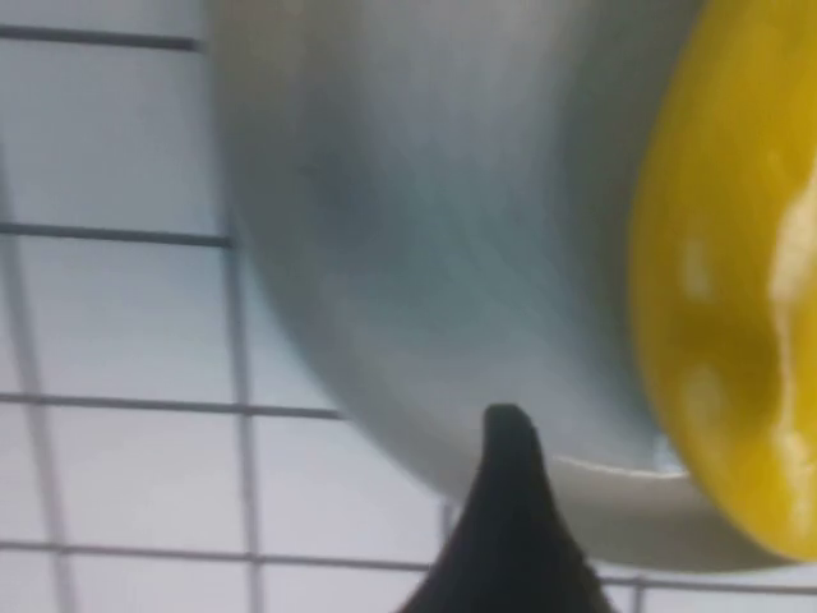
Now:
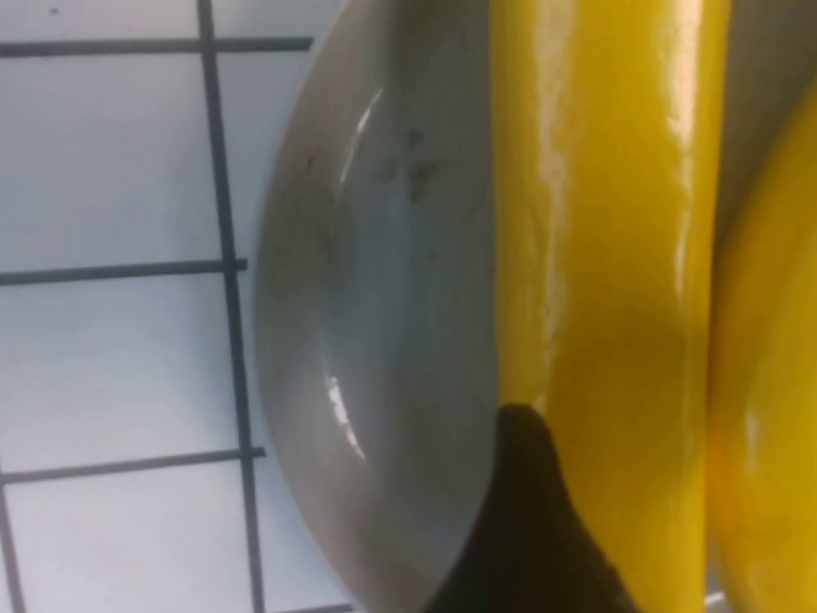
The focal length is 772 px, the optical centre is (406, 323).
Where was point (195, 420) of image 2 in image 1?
[214, 199]
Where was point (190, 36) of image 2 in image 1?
out of view
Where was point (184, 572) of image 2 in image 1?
[188, 344]
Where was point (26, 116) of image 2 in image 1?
out of view
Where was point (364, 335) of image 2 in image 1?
[374, 133]
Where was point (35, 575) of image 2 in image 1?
[58, 320]
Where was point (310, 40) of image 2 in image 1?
out of view
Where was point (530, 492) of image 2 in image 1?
on the gripper
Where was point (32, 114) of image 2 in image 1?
out of view
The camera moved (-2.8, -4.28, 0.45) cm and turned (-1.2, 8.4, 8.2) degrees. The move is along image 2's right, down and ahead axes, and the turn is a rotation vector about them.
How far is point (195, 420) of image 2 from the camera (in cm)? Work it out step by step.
Same point in image 1: (214, 199)
Lens distortion: small
With the camera's turn undone = (214, 199) rotated by (1.2, -8.4, -8.2) degrees = (70, 214)
Disparity in y = 214 - 420 = -206 px
Pixels from centre = 214 - 323 = -109 px
Depth = (focal length * move down - pixels from centre * move ahead) / disparity = (772 * (-4.28) - (-109) * 0.45) / (-206) = (-3304.16 - (-49.05)) / (-206) = -3255.11 / (-206) = 15.8 cm
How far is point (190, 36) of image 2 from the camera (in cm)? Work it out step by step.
Same point in image 1: out of view, so can't triangulate
Depth: about 14.1 cm
